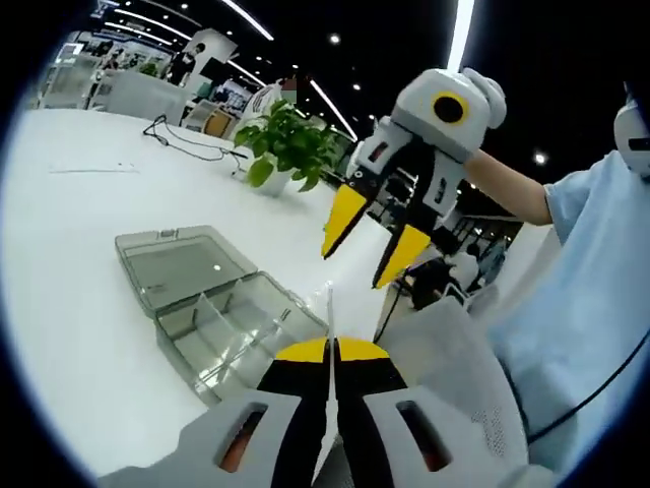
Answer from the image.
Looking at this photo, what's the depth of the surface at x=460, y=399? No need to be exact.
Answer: 17 cm
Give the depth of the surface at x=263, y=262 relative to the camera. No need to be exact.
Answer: 36 cm
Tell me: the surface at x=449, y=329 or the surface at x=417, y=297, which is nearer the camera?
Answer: The surface at x=449, y=329
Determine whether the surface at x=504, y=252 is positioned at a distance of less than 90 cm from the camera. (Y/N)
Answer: N
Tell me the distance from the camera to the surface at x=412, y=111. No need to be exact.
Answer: 13 cm
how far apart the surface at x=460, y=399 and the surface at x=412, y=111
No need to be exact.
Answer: 30 cm
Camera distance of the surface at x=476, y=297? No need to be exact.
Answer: 204 cm
